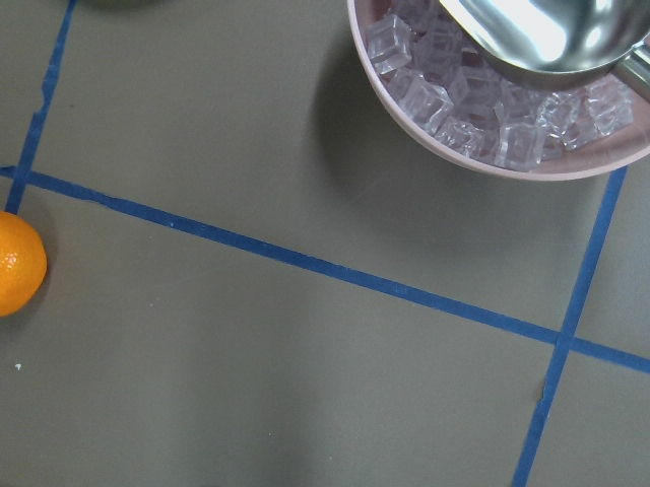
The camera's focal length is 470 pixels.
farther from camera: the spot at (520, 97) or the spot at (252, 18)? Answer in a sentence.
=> The spot at (252, 18), it's more distant.
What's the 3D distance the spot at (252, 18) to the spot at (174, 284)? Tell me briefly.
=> Roughly 19.6 cm.
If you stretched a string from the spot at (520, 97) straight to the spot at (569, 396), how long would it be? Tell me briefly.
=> About 21.0 cm, straight-line.
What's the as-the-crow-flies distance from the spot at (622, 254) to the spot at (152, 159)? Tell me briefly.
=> Looks like 33.8 cm.
